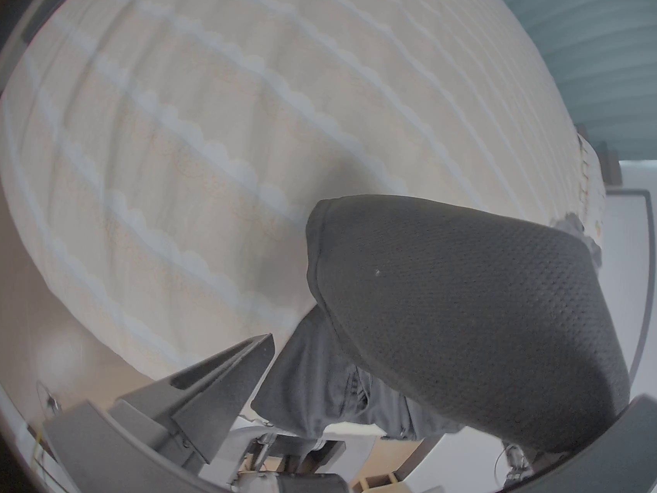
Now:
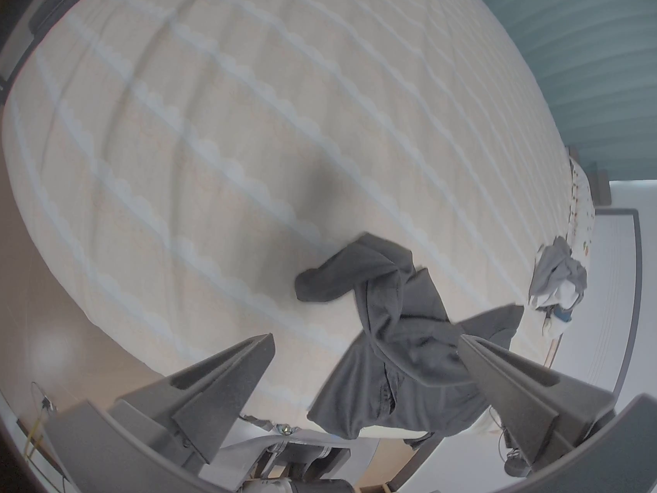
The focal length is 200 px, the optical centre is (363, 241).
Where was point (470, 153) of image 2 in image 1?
[462, 102]
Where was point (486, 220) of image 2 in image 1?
[485, 181]
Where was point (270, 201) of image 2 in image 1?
[198, 139]
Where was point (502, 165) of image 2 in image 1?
[503, 123]
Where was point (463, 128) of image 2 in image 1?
[451, 75]
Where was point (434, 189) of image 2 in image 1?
[414, 133]
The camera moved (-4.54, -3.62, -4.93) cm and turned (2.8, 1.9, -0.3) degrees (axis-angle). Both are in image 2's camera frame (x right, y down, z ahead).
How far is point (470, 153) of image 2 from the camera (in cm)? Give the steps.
Same point in image 1: (462, 102)
Lens distortion: too large to triangulate
Depth ≈ 28.8 cm
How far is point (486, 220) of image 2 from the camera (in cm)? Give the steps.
Same point in image 1: (485, 181)
Lens distortion: too large to triangulate
Depth ≈ 31.3 cm
